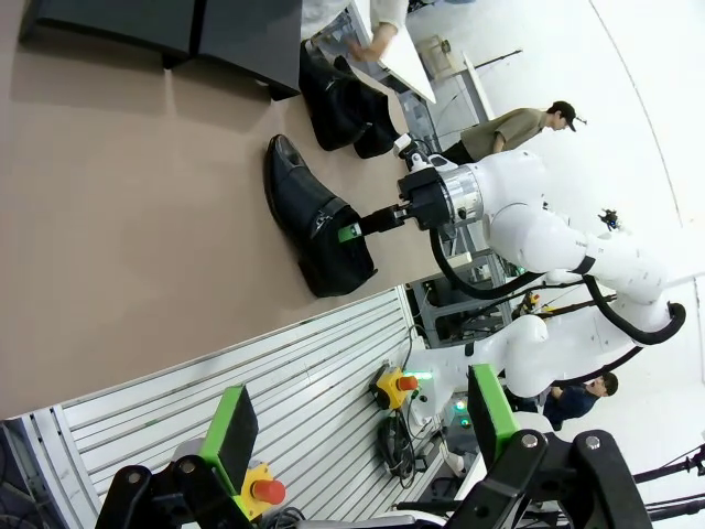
[request] Compared with the spot at pixel column 282, row 58, is the spot at pixel column 578, row 136 closer to the camera? Write 1 for yes and 0 for no.
[reply] 0
[request] Compared with the spot at pixel column 452, row 86, is the spot at pixel column 405, row 390 closer to the camera? Write 1 for yes and 0 for no.
[reply] 1
[request] Compared with the spot at pixel column 310, row 249, is the spot at pixel column 442, row 302 closer to the camera? Write 1 for yes and 0 for no.
[reply] 0
[request] what is distance of the spot at pixel column 485, row 51 to the camera
(Unit: m) Just the number.
[reply] 3.88
[request] dist the spot at pixel column 282, row 58 to the spot at pixel column 452, row 86 in m? Just the number.
[reply] 4.45
[request] Distance between the spot at pixel column 310, row 249 and the spot at pixel column 442, row 302 please
(Unit: m) Just the number.
[reply] 2.50
